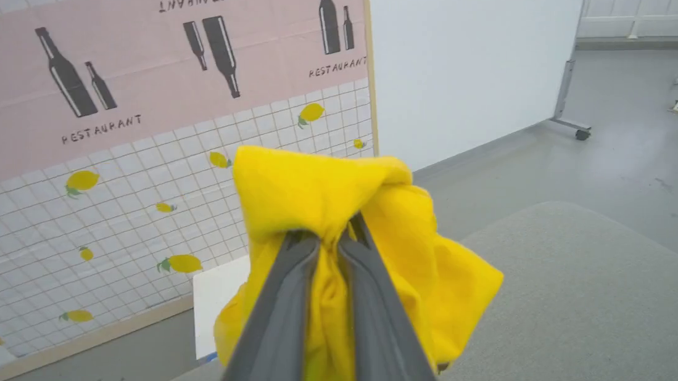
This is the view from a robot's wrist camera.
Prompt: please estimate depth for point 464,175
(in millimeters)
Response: 1511 mm.

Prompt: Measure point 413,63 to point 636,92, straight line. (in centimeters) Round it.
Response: 186 cm.

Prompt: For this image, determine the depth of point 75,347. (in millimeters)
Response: 877 mm.

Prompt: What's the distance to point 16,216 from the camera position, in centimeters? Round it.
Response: 63 cm.

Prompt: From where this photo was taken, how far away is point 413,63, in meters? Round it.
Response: 1.12 m.

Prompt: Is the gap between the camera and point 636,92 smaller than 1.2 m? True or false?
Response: False.

